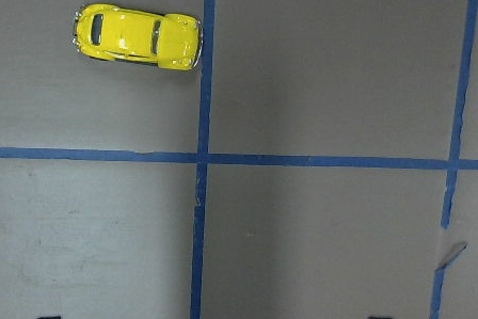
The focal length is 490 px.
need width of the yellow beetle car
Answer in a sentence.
I'd say 1.6 in.
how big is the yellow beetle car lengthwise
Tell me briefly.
About 4.4 in.
